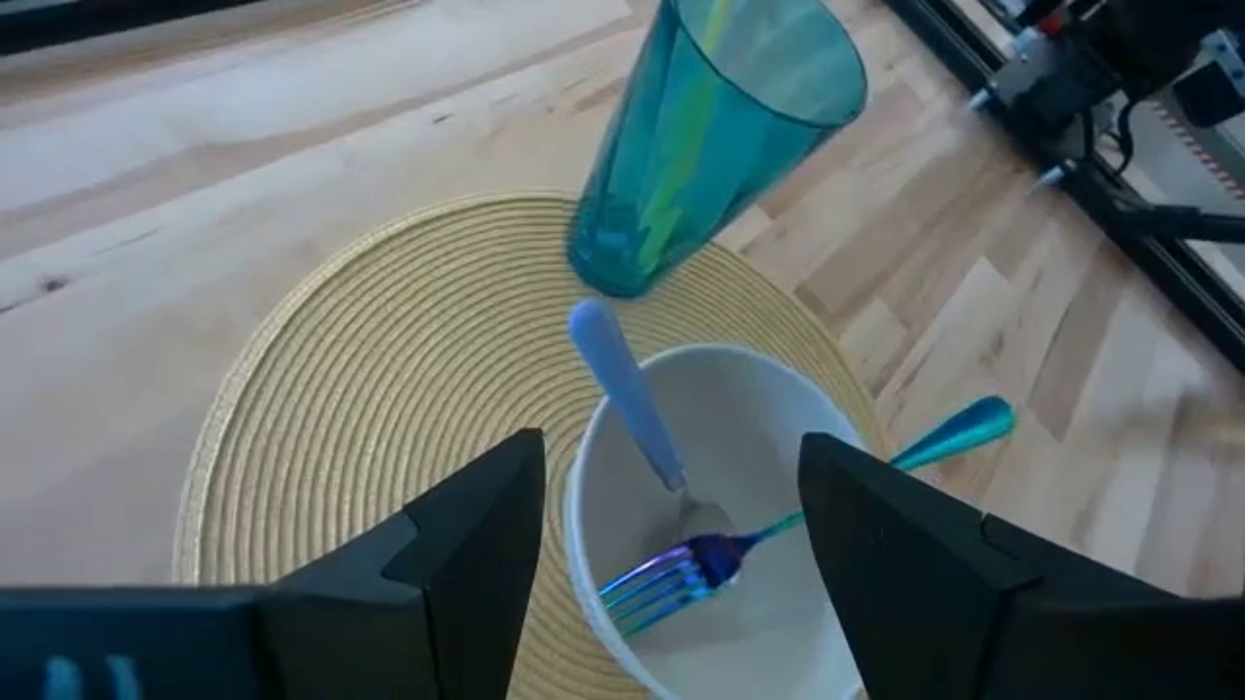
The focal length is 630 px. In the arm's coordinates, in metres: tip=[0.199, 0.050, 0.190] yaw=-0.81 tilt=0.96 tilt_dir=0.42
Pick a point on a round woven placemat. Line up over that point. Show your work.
Round woven placemat: pixel (409, 360)
Spot straight below the gripper: (441, 625)
Error right in the image: about -0.036 m
Error up in the image: about 0.126 m
Image right, in the arm's axes = (cos(yaw), sin(yaw)) = (cos(-0.81), sin(-0.81)) = (0.689, -0.724)
Image up, in the arm's axes = (-sin(yaw), cos(yaw)) = (0.724, 0.689)
Move = error right * image right + error up * image up = -0.036 * (0.689, -0.724) + 0.126 * (0.724, 0.689) = (0.066, 0.113) m
New position = tip + move = (0.199, 0.050) + (0.066, 0.113) = (0.265, 0.163) m
Distance to move = sqrt(0.066^2 + 0.113^2) = 0.131 m
Lined up to begin with (within 0.02 m)? 0.131 >= 0.02, so no
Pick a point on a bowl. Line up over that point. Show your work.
Bowl: pixel (753, 644)
Spot straight below the gripper: (441, 625)
Error right in the image: about 0.161 m
Error up in the image: about -0.002 m
Image right, in the arm's axes = (cos(yaw), sin(yaw)) = (cos(-0.81), sin(-0.81)) = (0.689, -0.724)
Image up, in the arm's axes = (-sin(yaw), cos(yaw)) = (0.724, 0.689)
Move = error right * image right + error up * image up = 0.161 * (0.689, -0.724) + (-0.002) * (0.724, 0.689) = (0.109, -0.118) m
New position = tip + move = (0.199, 0.050) + (0.109, -0.118) = (0.308, -0.068) m
Distance to move = sqrt(0.109^2 + (-0.118)^2) = 0.161 m
Lined up to begin with (within 0.02 m)? 0.161 >= 0.02, so no
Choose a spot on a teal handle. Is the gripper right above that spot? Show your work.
Teal handle: pixel (983, 420)
Spot straight below the gripper: (441, 625)
Error right in the image: about 0.230 m
Error up in the image: about 0.093 m
Image right, in the arm's axes = (cos(yaw), sin(yaw)) = (cos(-0.81), sin(-0.81)) = (0.689, -0.724)
Image up, in the arm's axes = (-sin(yaw), cos(yaw)) = (0.724, 0.689)
Move = error right * image right + error up * image up = 0.230 * (0.689, -0.724) + 0.093 * (0.724, 0.689) = (0.226, -0.102) m
New position = tip + move = (0.199, 0.050) + (0.226, -0.102) = (0.425, -0.052) m
Distance to move = sqrt(0.226^2 + (-0.102)^2) = 0.248 m
Lined up (within 0.02 m)? 0.248 >= 0.02, so no
